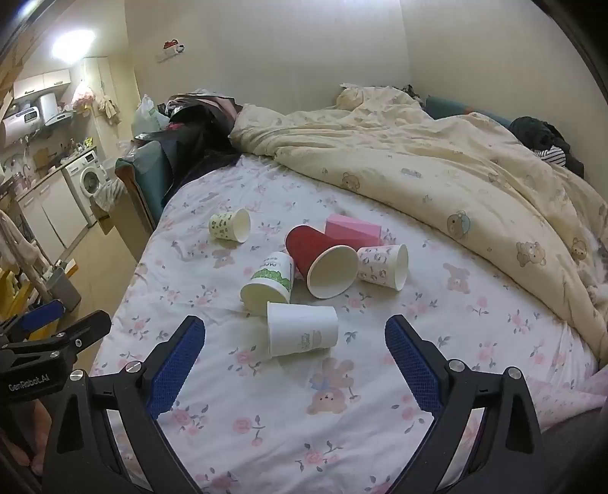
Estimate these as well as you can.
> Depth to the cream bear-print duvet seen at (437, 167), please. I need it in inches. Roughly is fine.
Approximately 20 inches
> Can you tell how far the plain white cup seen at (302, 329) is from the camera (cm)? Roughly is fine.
Approximately 25 centimeters
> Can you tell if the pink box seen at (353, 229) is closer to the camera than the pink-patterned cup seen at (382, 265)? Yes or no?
No
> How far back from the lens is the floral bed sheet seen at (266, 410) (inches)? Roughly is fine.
Approximately 9 inches
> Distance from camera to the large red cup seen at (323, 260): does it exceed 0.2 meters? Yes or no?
Yes
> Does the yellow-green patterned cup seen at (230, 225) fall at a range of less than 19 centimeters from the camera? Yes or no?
No
